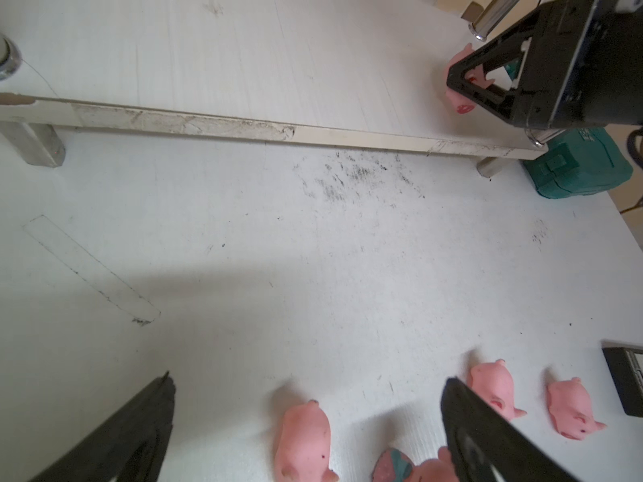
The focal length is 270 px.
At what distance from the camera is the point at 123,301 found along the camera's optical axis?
0.155 metres

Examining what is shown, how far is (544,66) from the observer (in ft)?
0.626

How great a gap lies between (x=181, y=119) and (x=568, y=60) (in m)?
0.240

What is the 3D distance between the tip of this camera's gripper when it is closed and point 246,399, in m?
0.092

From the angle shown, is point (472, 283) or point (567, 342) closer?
point (472, 283)

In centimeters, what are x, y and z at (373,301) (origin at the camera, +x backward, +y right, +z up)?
(-23.0, 4.3, -4.8)

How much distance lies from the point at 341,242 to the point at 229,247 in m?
0.096

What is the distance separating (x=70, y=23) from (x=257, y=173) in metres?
0.131

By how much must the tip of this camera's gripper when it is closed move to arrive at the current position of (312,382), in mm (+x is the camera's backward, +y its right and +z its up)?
(-90, -2, -41)

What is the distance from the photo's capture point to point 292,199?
232 mm

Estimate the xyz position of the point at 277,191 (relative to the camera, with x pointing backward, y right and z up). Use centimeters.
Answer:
(-22.8, -3.8, 4.0)

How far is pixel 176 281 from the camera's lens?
0.561 ft

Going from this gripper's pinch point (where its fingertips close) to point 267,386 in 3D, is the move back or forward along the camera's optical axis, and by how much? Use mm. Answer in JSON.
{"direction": "forward", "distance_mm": 78}

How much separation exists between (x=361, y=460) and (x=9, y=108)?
0.870 ft

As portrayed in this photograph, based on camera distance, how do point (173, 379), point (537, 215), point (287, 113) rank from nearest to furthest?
1. point (173, 379)
2. point (287, 113)
3. point (537, 215)

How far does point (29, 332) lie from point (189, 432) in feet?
0.322

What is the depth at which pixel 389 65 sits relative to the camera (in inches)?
9.83

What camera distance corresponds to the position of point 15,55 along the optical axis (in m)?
0.115

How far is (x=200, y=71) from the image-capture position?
15.8 cm

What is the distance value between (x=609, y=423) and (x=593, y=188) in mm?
290

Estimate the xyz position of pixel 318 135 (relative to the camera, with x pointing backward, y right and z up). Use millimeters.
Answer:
(-190, -3, 70)

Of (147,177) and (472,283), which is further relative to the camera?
(472,283)

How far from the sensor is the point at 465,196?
34.0 cm

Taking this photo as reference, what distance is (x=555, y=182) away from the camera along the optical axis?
40.2 cm

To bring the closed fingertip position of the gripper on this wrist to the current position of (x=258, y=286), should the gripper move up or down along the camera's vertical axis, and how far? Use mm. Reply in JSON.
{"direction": "up", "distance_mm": 19}

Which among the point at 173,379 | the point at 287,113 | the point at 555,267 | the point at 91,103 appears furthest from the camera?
the point at 555,267
